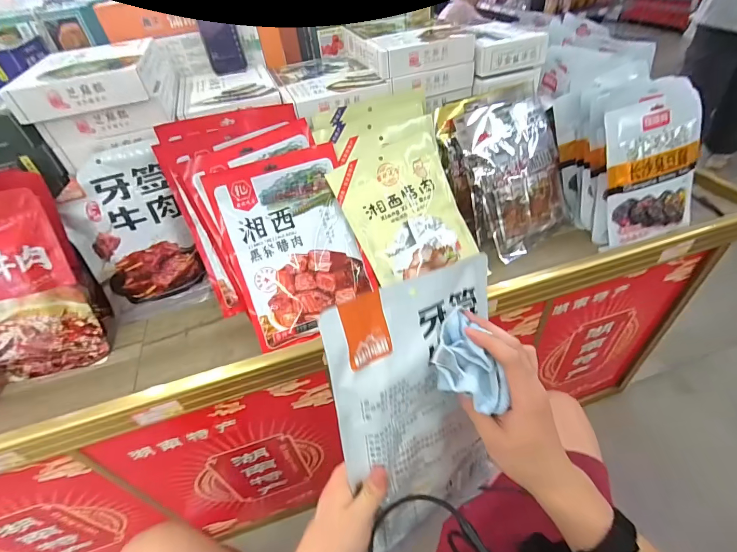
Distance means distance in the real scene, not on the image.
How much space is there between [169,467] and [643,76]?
1439 millimetres

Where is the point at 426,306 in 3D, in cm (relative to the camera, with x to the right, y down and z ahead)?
(5.8, 3.1, 37.3)

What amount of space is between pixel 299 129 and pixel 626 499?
5.326ft

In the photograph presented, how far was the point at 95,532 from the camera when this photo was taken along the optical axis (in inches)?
31.45

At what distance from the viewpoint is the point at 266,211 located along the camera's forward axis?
2.016 feet

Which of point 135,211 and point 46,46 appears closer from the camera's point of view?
point 135,211

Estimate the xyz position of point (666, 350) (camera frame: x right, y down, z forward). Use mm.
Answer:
(1024, 256, 1277)

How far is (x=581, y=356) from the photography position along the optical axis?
981mm

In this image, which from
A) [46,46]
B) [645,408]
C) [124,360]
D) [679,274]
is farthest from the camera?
[645,408]

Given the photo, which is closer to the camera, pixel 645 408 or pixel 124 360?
pixel 124 360

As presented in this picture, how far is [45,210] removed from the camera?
0.562 m

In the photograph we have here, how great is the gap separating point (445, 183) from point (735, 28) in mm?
1563

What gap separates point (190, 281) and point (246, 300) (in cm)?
17.4

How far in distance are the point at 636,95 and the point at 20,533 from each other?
138.4 centimetres

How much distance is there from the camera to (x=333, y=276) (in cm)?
62.1

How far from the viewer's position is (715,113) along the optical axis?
69.25 inches

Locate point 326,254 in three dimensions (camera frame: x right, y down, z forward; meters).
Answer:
(-0.070, -0.035, 0.623)

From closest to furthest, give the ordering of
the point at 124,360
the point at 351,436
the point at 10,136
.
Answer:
the point at 351,436
the point at 10,136
the point at 124,360

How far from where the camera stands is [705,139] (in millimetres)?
1851

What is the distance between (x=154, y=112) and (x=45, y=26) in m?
0.357

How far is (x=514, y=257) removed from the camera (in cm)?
74.8

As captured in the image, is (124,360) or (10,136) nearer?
(10,136)

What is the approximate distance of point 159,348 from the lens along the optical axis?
0.647 metres
